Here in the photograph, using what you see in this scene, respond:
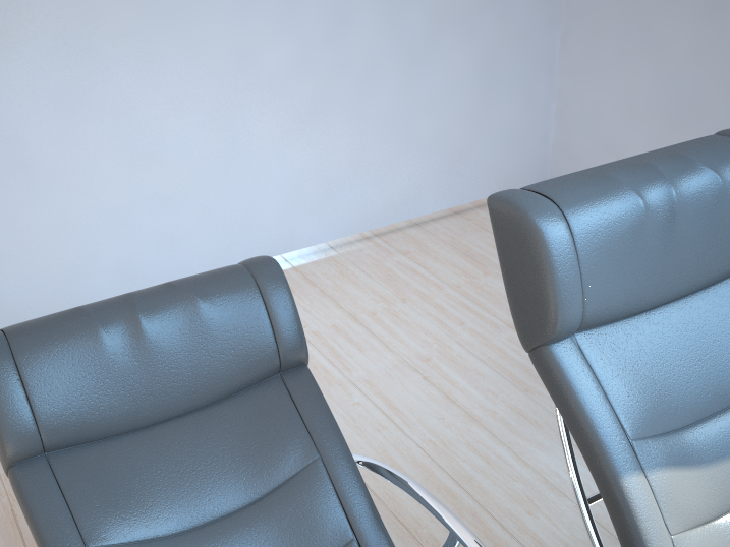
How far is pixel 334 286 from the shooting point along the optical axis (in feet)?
13.4

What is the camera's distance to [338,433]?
209 centimetres

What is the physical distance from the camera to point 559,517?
2.74m

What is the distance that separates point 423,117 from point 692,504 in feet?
9.51

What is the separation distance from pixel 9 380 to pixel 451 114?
3041 millimetres

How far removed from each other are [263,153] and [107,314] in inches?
83.4

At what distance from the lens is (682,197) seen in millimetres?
1875

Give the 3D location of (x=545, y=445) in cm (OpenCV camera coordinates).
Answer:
(61, 58, 304)

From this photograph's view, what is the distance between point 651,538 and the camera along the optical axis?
1.73 metres

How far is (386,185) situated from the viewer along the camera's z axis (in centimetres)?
446

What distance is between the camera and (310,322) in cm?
381

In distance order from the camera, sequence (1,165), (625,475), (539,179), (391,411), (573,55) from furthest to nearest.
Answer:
(539,179) > (573,55) > (1,165) > (391,411) > (625,475)

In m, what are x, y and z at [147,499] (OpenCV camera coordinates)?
(-0.47, 0.49, 1.93)

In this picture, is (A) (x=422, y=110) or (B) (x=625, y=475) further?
(A) (x=422, y=110)

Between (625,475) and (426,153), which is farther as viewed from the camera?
(426,153)

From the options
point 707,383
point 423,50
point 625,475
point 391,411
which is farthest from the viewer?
point 423,50

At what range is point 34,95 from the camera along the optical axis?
11.3 ft

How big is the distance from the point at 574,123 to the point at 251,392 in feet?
10.3

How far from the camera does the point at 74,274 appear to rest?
12.5 feet

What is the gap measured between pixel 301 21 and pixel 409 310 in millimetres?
1323

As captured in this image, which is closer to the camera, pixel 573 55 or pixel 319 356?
pixel 319 356

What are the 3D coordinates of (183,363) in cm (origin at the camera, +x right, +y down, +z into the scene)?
(-41, 21, 207)

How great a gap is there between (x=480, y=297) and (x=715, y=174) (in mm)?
2081
